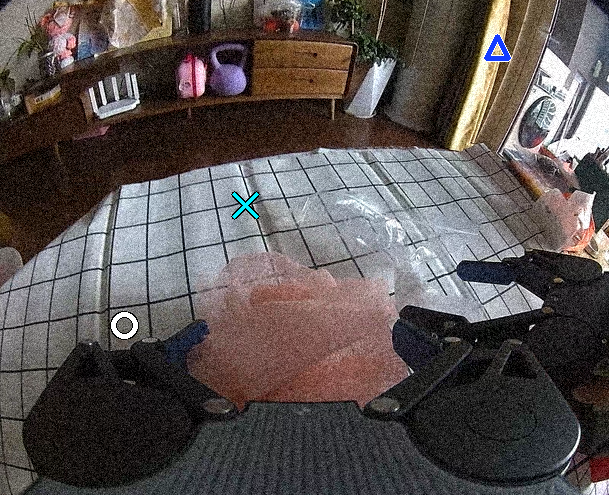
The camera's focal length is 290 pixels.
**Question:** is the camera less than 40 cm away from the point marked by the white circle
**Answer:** Yep.

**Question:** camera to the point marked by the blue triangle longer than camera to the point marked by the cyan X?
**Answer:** Yep.

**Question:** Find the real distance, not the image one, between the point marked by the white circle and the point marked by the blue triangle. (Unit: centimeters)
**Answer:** 175.4 cm.

